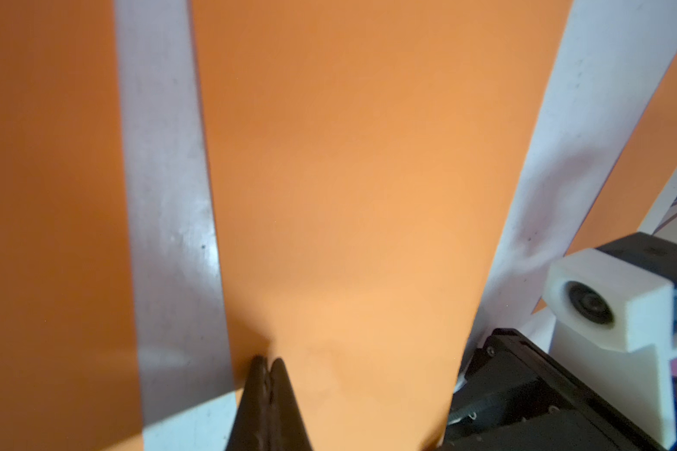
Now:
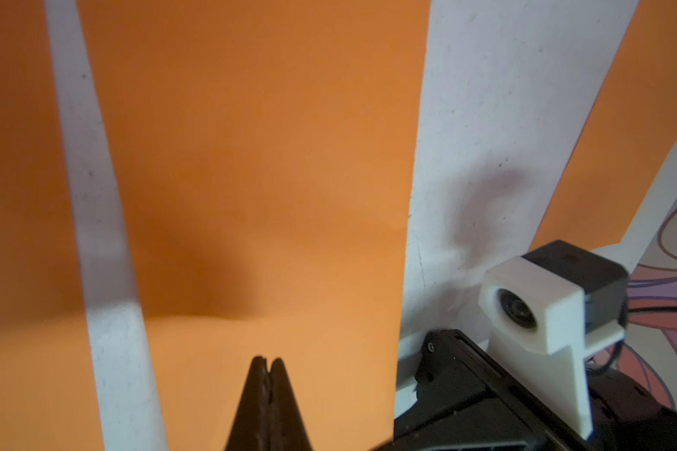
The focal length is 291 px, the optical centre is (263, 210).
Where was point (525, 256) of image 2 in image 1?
moved
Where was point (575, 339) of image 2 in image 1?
moved
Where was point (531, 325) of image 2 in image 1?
moved
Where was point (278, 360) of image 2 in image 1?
on the gripper
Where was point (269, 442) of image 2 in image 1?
on the gripper
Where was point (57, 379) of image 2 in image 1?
out of view
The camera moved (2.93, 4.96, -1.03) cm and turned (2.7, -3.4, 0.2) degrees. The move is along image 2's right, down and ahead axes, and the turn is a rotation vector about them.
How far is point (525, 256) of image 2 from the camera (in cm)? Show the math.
Match in image 1: it moved, so can't triangulate
Depth: about 14.9 cm
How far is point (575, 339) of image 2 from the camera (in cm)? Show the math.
Match in image 1: it moved, so can't triangulate
Depth: about 13.3 cm
